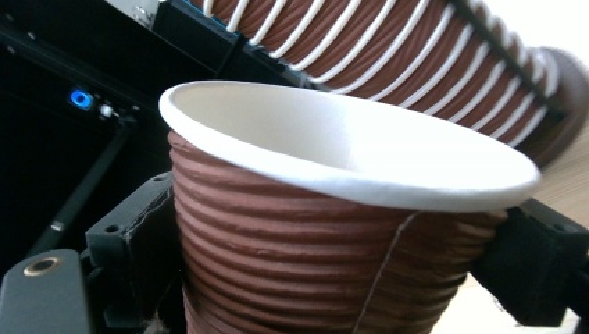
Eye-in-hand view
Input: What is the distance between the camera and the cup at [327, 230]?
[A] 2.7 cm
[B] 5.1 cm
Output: B
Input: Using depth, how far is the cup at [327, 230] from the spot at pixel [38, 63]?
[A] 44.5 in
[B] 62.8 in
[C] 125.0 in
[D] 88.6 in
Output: B
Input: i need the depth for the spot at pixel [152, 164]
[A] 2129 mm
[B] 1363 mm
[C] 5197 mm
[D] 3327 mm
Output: B
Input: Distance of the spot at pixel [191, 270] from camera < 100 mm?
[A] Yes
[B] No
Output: A
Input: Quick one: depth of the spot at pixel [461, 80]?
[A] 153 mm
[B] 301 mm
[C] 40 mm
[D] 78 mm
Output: A
